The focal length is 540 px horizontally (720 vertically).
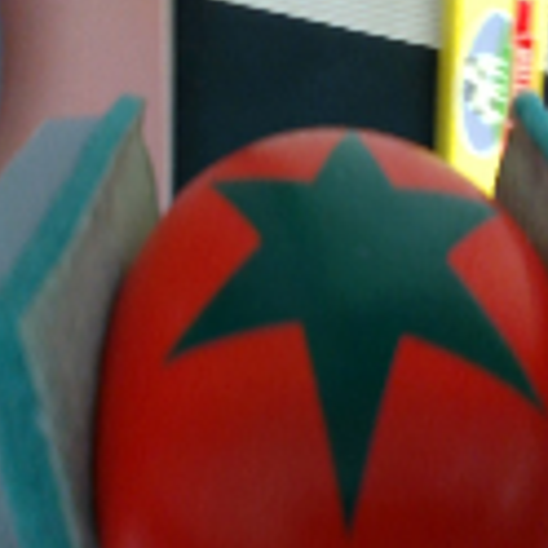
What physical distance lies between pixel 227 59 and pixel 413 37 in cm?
7.0

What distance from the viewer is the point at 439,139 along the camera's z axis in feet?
0.720

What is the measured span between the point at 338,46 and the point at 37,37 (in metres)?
0.111

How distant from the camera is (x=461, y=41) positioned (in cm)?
20.4

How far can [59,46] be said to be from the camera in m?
0.200

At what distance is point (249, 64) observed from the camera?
0.208m

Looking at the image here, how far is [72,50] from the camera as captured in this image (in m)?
0.200

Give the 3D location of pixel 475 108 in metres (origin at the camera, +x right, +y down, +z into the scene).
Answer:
(0.079, -0.049, 0.213)

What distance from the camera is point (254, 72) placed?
0.687 ft

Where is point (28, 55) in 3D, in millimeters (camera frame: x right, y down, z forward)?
(-90, -60, 202)

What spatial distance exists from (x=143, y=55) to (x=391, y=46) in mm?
92

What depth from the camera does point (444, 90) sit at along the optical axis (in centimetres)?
21.3

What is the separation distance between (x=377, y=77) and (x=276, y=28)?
42 millimetres

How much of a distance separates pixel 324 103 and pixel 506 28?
0.070 meters

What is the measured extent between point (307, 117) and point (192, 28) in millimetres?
50

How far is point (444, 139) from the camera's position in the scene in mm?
219

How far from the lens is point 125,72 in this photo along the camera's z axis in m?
0.200

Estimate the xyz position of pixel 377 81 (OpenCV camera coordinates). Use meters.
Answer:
(0.040, -0.056, 0.210)
